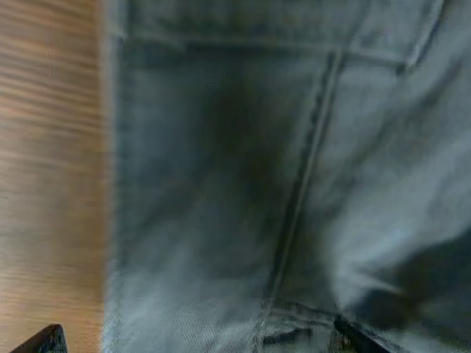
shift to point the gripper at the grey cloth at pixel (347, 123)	0.03 meters to the right, 0.05 meters up
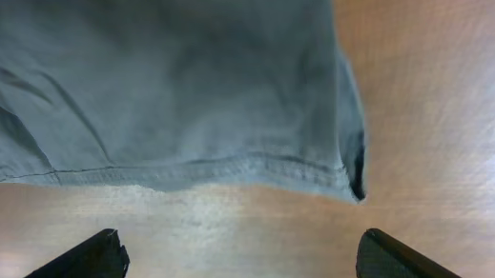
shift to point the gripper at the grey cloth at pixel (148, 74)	0.05 meters to the left, 0.03 meters up
